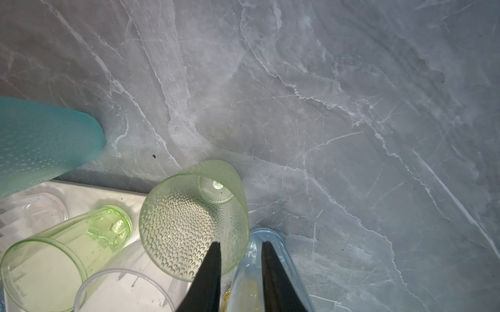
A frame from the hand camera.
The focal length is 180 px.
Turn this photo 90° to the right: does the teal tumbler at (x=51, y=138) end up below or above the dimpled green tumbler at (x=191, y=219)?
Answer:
above
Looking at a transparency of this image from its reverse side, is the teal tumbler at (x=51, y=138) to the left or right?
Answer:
right
